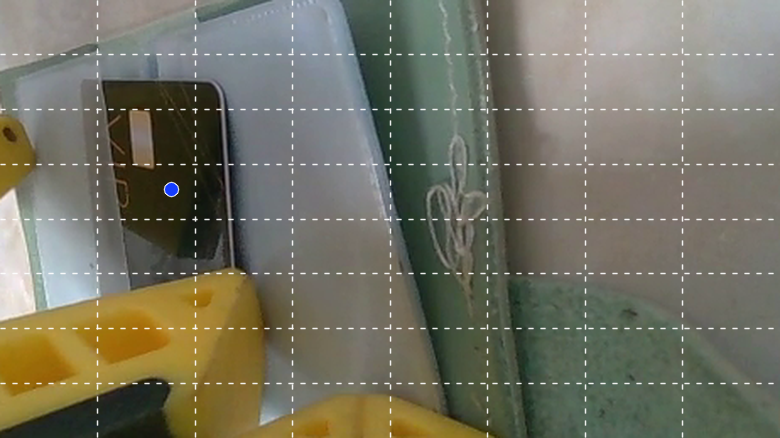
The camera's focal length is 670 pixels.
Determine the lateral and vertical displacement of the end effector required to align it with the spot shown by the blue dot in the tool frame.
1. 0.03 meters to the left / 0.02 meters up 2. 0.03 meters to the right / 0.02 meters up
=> 1
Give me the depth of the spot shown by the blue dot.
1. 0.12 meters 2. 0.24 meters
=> 1
